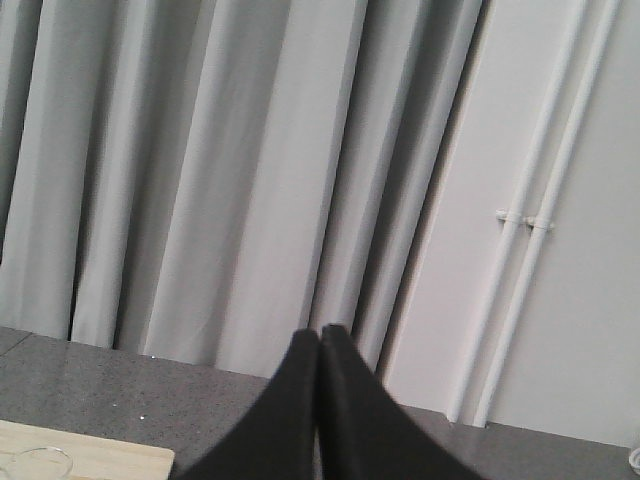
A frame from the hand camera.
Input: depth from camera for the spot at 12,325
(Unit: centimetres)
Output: 75.8cm.
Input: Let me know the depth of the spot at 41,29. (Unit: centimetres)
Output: 67.4cm.
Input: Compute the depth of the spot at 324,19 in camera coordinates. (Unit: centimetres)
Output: 72.1cm.
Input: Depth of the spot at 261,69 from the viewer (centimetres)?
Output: 74.6cm.
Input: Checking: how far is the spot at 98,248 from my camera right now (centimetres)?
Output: 74.8cm.
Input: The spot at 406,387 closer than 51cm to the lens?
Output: Nope.
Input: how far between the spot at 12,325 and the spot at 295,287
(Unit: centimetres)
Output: 43.6cm.
